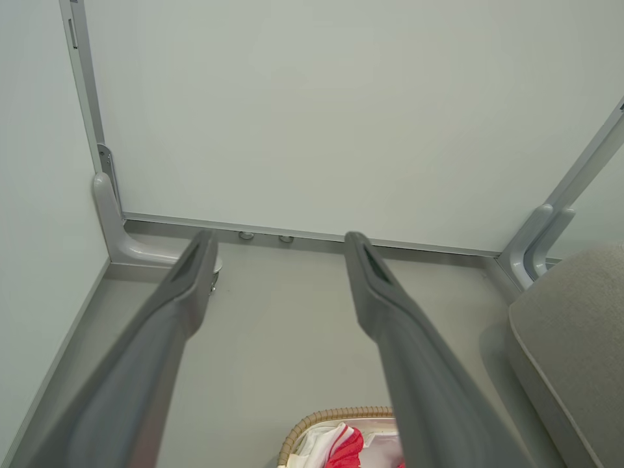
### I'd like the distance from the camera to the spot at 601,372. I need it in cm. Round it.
47 centimetres

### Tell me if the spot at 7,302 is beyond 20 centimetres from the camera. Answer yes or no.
yes

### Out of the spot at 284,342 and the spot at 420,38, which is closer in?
the spot at 420,38

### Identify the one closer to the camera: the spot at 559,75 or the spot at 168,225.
the spot at 559,75

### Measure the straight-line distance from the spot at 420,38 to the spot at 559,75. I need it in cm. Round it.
27 centimetres

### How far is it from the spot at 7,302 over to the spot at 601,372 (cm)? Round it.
74 centimetres

